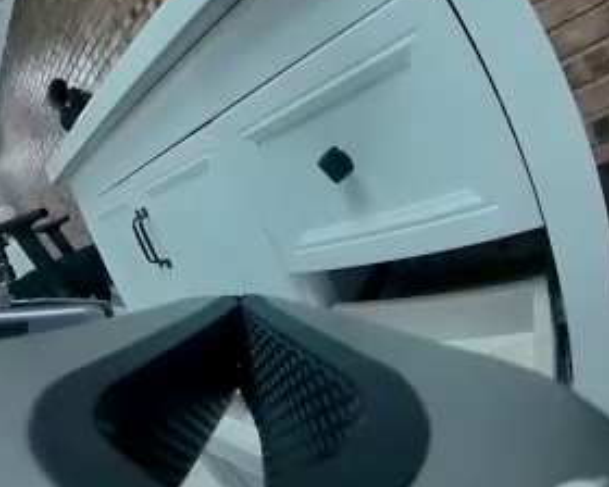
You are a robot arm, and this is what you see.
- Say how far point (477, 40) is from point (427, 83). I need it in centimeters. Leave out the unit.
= 5.1
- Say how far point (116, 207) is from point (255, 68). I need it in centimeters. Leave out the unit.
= 48.9
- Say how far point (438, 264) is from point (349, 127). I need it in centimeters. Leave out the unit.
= 60.4
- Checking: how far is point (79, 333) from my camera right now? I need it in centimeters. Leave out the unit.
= 7.0
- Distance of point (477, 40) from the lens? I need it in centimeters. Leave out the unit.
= 20.1
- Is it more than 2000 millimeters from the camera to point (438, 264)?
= nope
